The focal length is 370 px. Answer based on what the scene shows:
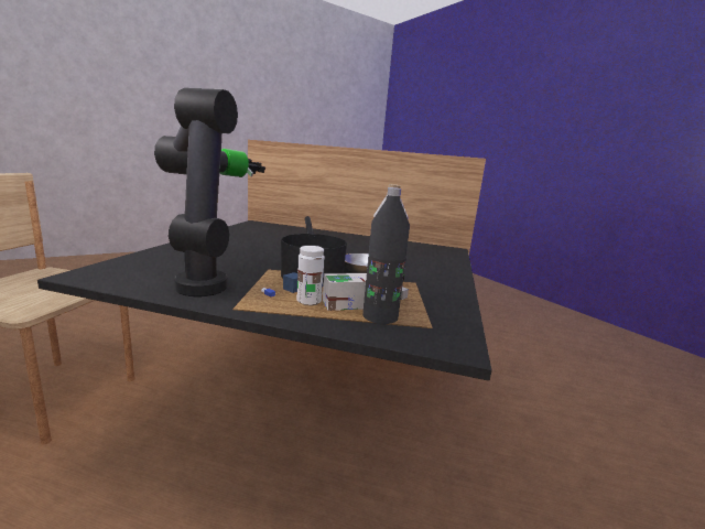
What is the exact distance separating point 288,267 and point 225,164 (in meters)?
0.353

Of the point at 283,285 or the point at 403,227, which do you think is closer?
the point at 403,227

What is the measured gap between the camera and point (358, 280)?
3.035 ft

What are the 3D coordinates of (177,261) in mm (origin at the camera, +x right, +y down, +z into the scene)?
(-568, -9, 1201)

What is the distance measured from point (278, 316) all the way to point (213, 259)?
253 mm

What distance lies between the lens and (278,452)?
1.299 meters

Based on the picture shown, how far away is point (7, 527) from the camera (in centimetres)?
98.2

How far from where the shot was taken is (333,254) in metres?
1.061

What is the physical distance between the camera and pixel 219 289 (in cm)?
96.7

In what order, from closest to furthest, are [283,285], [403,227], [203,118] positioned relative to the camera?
[403,227]
[203,118]
[283,285]

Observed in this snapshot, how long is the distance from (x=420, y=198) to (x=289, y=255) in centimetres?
88.3

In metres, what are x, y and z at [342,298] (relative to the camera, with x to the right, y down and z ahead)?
(-0.026, 0.083, 0.917)

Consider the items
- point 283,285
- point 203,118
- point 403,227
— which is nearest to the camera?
point 403,227

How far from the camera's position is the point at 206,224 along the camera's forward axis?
0.907 meters

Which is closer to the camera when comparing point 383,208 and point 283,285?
point 383,208

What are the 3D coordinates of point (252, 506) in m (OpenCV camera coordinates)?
(-0.296, 0.718, 1.096)

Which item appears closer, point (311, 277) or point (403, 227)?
point (403, 227)

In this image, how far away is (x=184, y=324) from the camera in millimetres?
2149

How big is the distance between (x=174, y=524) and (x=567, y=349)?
217.8cm

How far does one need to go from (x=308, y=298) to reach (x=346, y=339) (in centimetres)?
18.5

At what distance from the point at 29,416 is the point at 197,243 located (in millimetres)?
1122

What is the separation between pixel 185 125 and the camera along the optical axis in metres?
0.901

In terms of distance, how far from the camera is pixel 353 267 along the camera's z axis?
3.870 feet
